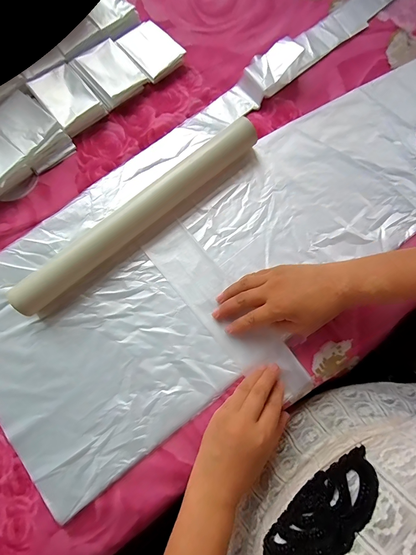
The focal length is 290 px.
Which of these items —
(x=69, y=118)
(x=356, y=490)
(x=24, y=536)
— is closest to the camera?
(x=356, y=490)

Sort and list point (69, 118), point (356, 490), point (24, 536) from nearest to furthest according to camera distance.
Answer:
point (356, 490) → point (24, 536) → point (69, 118)

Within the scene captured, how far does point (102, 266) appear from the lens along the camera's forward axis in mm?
378

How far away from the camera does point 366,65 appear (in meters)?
0.42

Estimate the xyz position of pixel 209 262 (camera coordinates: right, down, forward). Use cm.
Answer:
(0.1, -1.9, 37.5)

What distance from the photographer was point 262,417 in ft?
0.97

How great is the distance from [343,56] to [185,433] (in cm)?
55.4

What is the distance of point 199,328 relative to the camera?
0.36 m

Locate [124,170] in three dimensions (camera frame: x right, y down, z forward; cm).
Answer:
(-11.3, -14.6, 40.0)

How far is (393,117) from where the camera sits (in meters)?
0.40

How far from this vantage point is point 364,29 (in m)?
0.43

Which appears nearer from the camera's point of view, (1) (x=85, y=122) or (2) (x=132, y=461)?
(2) (x=132, y=461)

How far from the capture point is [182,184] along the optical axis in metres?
0.39

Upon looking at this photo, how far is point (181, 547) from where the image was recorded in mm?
270

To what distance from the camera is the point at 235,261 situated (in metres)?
0.38

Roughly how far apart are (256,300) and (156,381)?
0.507 ft

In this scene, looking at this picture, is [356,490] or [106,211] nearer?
[356,490]

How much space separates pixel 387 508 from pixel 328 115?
43.4 centimetres

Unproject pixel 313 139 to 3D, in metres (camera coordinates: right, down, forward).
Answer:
(0.144, -0.188, 0.401)

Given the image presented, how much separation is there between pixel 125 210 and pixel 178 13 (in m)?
0.33

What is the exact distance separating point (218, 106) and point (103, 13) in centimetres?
21.2

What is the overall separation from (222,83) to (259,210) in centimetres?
20.0

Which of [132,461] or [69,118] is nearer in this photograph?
[132,461]
